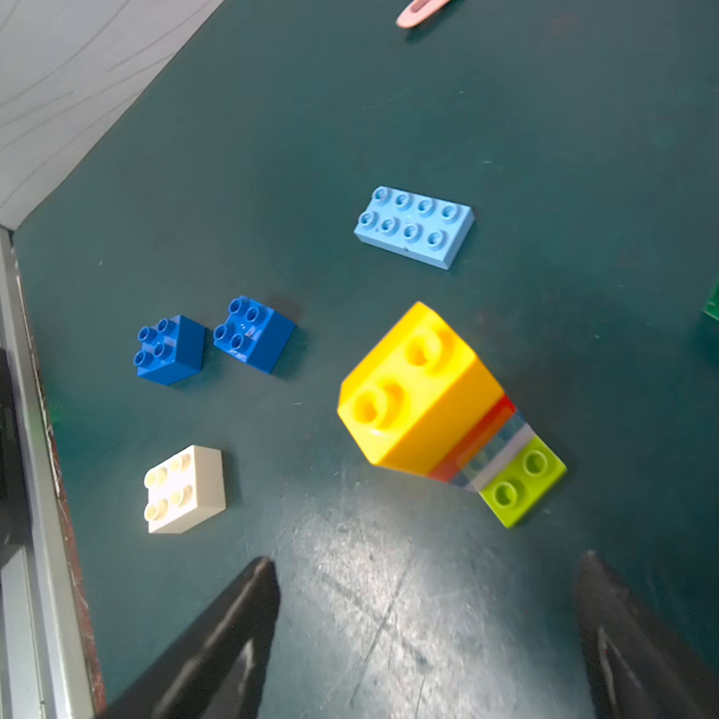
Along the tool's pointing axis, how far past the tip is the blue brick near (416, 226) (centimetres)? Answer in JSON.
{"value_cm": 16.0}
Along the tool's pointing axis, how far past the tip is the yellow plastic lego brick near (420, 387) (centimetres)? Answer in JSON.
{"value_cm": 1.3}
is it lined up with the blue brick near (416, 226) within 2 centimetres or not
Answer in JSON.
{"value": false}
